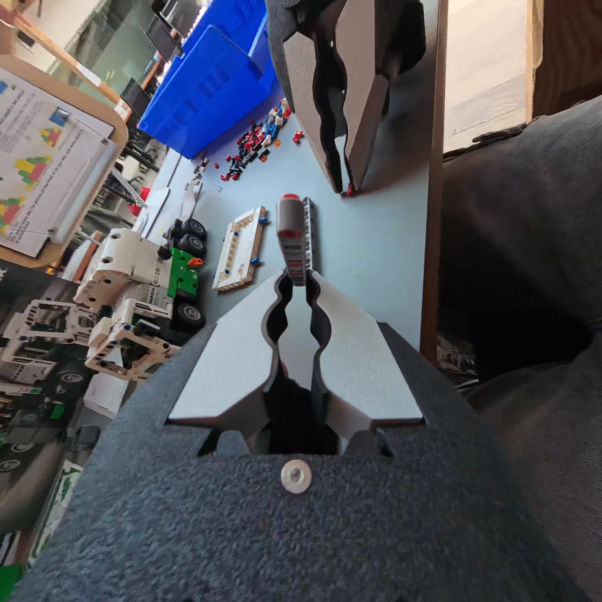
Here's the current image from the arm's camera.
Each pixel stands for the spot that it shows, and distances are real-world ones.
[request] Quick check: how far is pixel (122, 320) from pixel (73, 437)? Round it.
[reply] about 28 centimeters
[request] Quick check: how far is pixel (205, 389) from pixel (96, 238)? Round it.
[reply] about 197 centimeters
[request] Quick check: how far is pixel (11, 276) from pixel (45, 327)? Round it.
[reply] about 9 centimeters
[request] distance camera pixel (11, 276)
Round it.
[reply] about 38 centimeters
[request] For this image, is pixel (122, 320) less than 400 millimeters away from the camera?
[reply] yep
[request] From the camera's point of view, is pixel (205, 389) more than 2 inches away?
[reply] yep
